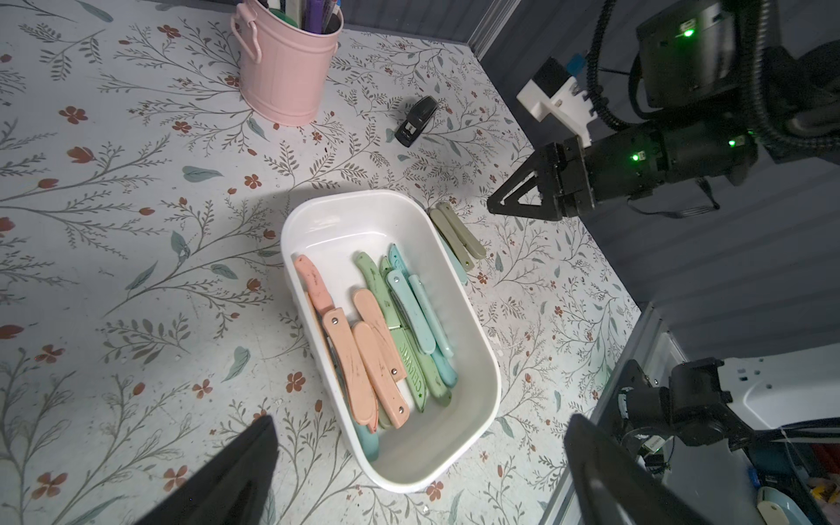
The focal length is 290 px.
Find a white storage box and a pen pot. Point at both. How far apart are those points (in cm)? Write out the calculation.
White storage box: at (337, 226), depth ~ 32.1 cm
Pen pot: at (284, 64), depth ~ 30.1 cm
Gap in the image plane ~ 16.1 cm
Depth gap = 32.1 - 30.1 = 2.0 cm
Distance = sqrt(gap in the image plane**2 + depth gap**2) = sqrt(16.1**2 + 2.0**2) = 16.2 cm
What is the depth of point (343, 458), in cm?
26.1
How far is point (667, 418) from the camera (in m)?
0.414
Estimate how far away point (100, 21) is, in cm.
29.8
